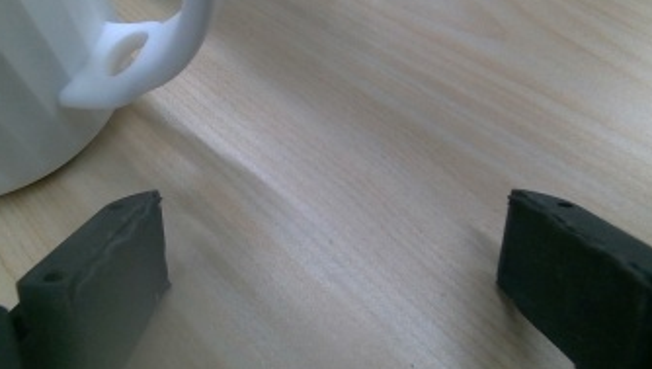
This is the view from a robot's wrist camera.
Distance from camera: which is greater, the handle at [164, 43] or point [282, 194]?
Point [282, 194].
Estimate the camera's range to point [254, 213].
Approximately 108 mm.
Give me the depth of point [285, 67].
Approximately 133 mm.
Can you tell if point [248, 110] is more than 60 mm away from the camera? True or false?
True.
